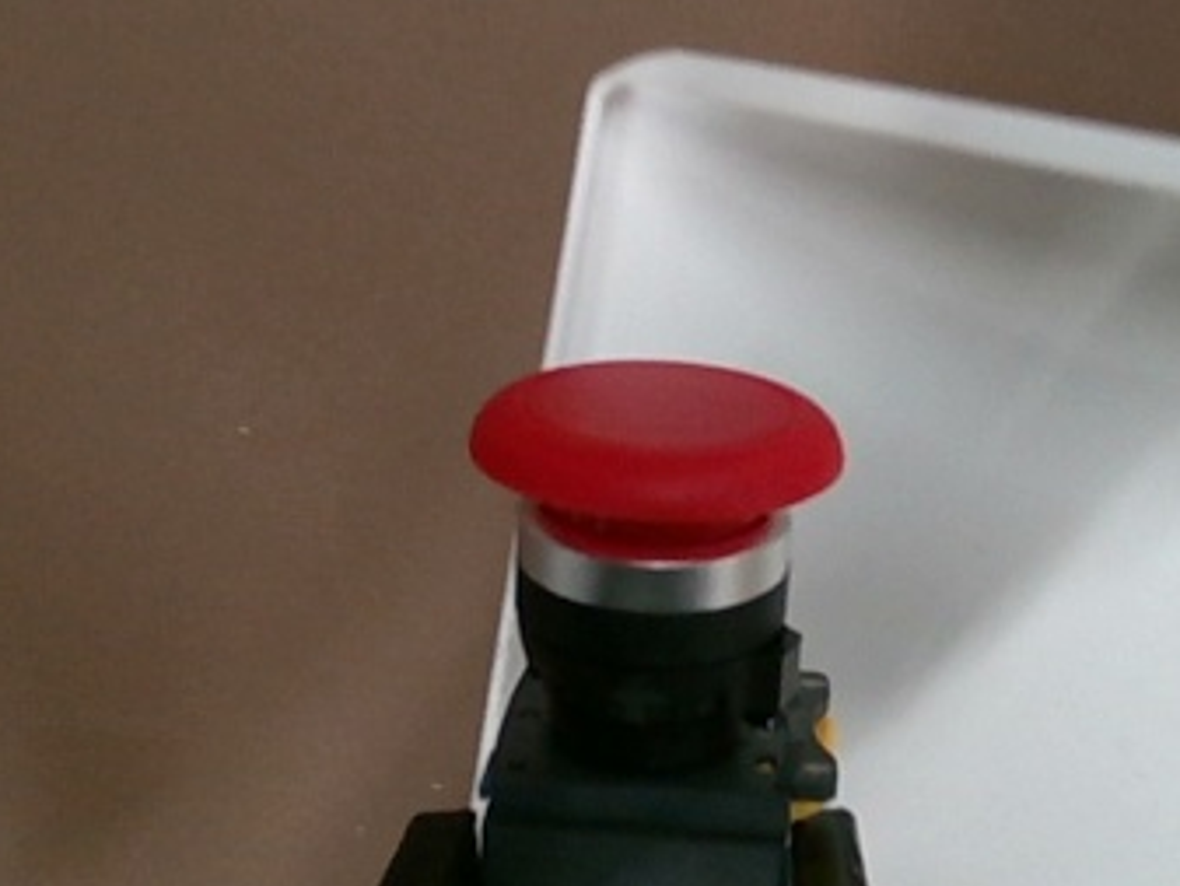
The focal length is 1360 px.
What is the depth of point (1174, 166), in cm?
31.2
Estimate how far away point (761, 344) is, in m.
0.298
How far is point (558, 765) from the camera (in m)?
0.144
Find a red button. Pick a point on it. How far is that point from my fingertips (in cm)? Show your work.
Where the fingertips would meet: pixel (629, 880), depth ~ 16.4 cm
Red button: pixel (660, 453), depth ~ 13.4 cm
Ahead = object depth - fingertip depth = 13.4 - 16.4 = -3.0 cm
Right of the fingertips ~ 0.5 cm
Down from the fingertips ~ -5.3 cm
Distance = sqrt(ahead**2 + right**2 + down**2) = sqrt((-3.0)**2 + 0.5**2 + (-5.3)**2) = 6.1 cm
